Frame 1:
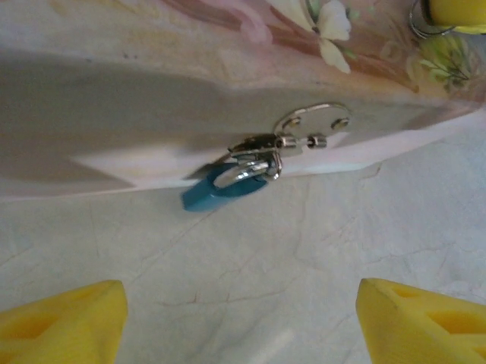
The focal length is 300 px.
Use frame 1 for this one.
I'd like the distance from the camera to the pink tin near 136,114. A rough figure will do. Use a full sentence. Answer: Relative to the camera, the pink tin near 136,114 sits at a depth of 54 millimetres.
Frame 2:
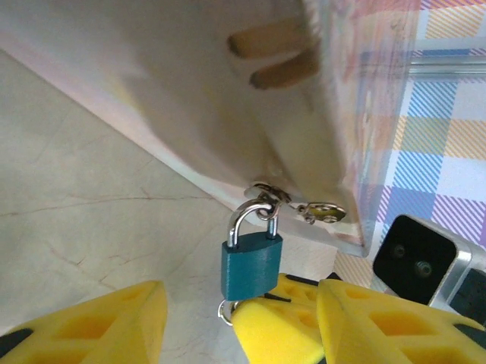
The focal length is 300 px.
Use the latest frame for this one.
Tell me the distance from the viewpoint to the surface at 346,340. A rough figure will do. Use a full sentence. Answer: The camera is separated from the surface at 346,340 by 71 millimetres.
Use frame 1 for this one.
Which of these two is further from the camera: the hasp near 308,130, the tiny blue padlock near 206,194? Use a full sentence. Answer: Measured from the camera, the farther of the hasp near 308,130 and the tiny blue padlock near 206,194 is the tiny blue padlock.
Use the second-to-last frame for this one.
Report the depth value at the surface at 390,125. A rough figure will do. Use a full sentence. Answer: The distance from the camera to the surface at 390,125 is 92 millimetres.
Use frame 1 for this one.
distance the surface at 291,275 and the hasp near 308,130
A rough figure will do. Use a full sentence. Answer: The direct distance between the surface at 291,275 and the hasp near 308,130 works out to 92 millimetres.
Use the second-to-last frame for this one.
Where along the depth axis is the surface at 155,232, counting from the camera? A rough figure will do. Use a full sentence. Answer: The picture puts the surface at 155,232 at a depth of 121 millimetres.
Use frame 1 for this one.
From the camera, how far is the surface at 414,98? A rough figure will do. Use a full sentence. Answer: The camera sees the surface at 414,98 at a depth of 79 millimetres.
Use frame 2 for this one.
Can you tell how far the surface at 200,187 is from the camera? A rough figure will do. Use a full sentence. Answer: The distance from the camera to the surface at 200,187 is 163 millimetres.
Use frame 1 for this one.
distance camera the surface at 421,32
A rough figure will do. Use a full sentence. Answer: The estimated depth of the surface at 421,32 from the camera is 91 millimetres.
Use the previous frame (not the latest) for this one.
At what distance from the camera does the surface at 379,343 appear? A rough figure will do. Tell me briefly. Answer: The scene depth at the surface at 379,343 is 81 millimetres.
